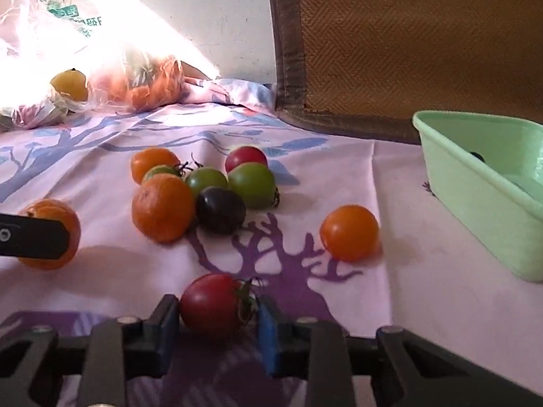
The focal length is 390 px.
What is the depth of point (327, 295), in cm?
18.0
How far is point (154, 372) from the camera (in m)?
0.094
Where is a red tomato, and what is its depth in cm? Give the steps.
Pixel: (240, 155)
Endpoints: (225, 161), (264, 154)
Apparent size = √((264 - 225)² + (161 - 154)²) = 40 px
Physical size ≈ 2.8 cm
Distance from the camera = focal length · physical size / apparent size = 390 · 2.8 / 40 = 27.3 cm
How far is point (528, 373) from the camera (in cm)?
12.3
